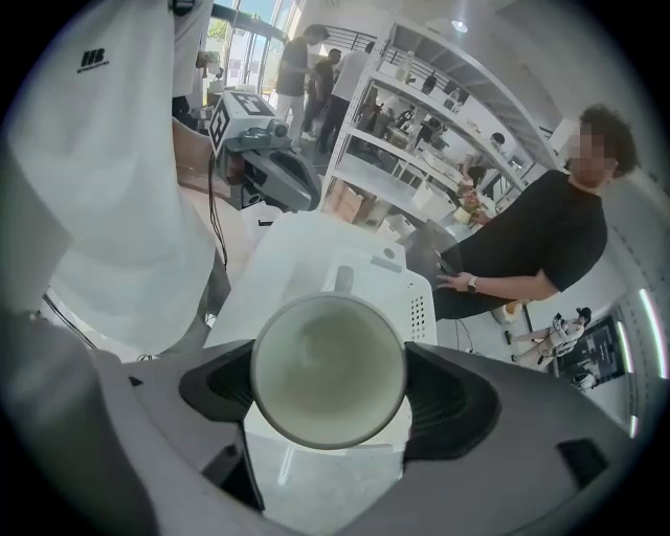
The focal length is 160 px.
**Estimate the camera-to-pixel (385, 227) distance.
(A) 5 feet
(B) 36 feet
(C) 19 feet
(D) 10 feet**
A

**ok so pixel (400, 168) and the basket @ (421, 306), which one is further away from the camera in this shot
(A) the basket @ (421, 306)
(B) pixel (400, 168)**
B

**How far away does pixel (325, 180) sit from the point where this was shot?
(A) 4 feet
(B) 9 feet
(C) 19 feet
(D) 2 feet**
A

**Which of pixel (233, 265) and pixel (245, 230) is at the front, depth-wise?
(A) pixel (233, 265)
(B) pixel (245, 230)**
A

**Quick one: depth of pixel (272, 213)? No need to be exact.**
4 feet.

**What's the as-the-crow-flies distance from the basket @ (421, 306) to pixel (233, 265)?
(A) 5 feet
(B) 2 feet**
A

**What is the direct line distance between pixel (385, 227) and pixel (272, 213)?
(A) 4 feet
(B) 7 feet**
A

